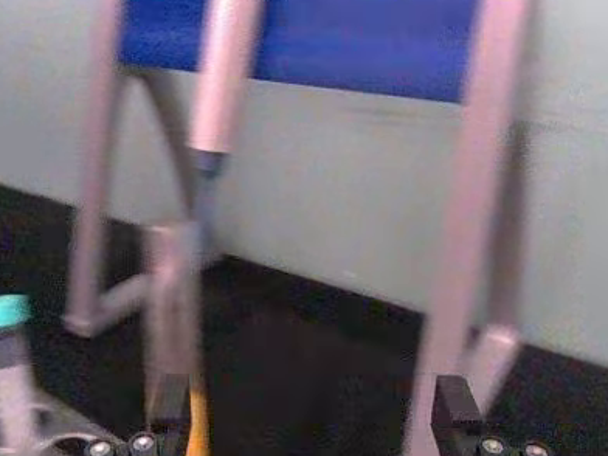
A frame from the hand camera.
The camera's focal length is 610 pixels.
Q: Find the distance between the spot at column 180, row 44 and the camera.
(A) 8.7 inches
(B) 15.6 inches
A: B
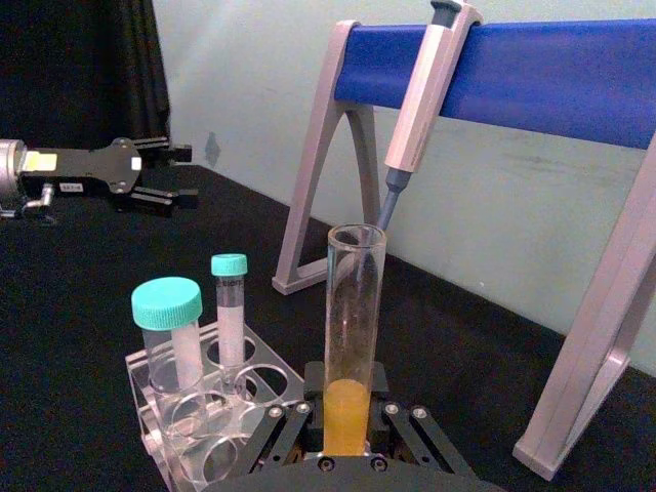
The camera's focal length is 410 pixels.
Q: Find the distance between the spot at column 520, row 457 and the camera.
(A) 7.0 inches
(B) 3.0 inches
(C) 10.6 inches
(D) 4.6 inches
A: C
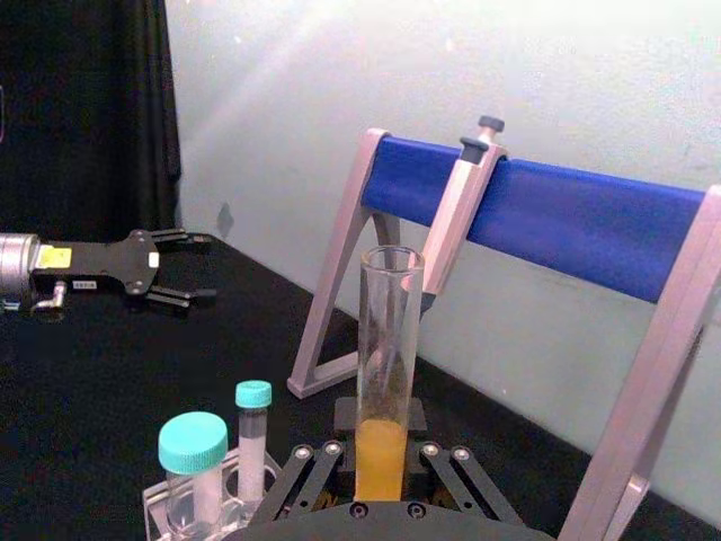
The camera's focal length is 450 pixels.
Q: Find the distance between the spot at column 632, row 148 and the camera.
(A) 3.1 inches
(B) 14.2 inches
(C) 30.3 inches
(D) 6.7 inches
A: B
